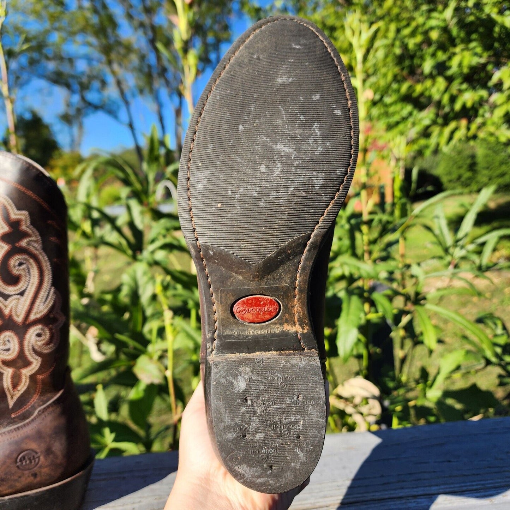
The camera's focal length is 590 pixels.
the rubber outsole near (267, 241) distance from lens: 372 millimetres
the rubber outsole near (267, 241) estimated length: 295 millimetres
